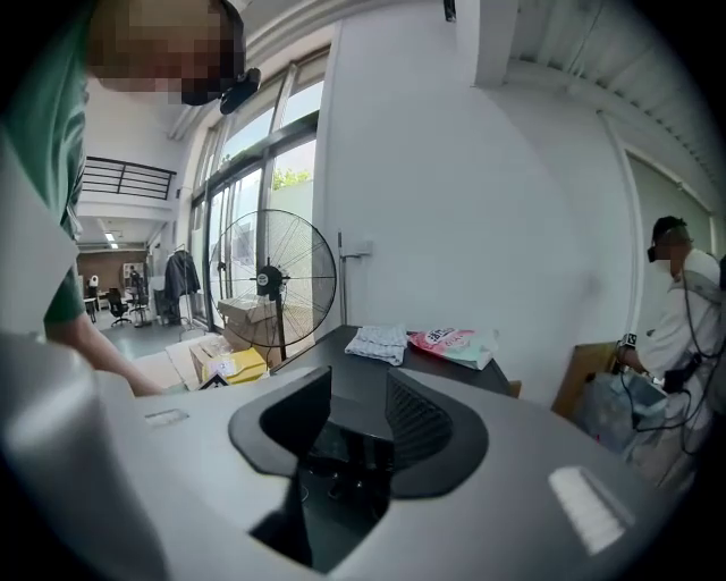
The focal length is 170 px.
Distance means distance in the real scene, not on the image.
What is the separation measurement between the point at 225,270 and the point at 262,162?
1.426 metres

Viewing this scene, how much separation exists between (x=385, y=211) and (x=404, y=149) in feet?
1.303

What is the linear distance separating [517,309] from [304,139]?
7.243 ft

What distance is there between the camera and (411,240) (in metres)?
0.871

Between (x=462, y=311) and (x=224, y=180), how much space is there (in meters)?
3.147

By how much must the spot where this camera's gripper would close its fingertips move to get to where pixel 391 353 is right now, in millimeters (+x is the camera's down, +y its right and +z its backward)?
(139, 95, -343)

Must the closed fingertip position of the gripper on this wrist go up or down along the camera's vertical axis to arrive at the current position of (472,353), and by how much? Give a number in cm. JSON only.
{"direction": "down", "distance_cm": 12.1}

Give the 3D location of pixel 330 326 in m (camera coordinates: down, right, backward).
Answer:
(0.269, -0.185, -1.059)

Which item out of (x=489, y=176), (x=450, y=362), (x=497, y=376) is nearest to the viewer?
(x=497, y=376)

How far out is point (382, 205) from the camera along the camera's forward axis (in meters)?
0.905

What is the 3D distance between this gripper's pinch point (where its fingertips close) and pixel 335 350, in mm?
457

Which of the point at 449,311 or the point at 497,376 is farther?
the point at 449,311

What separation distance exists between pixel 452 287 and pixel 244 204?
2.327 metres

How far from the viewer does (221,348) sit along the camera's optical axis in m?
1.119

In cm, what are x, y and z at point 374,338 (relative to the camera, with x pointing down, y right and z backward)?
(18.3, 5.0, -55.2)

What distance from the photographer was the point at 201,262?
88.19 inches

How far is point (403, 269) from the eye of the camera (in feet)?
2.955

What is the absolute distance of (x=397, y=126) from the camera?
810 millimetres

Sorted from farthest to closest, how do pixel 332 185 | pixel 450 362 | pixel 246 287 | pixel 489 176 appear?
pixel 246 287 → pixel 332 185 → pixel 489 176 → pixel 450 362

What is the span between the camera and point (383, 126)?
2.754ft

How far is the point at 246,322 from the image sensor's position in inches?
44.34

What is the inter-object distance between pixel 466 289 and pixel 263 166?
219.1cm

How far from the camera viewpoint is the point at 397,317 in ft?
3.066

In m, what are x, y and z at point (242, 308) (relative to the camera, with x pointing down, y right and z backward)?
(0.186, -0.894, -1.153)

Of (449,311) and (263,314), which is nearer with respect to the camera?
(449,311)

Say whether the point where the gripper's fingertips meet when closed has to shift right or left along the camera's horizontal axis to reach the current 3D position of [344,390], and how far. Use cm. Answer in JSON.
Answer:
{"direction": "left", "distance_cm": 2.7}
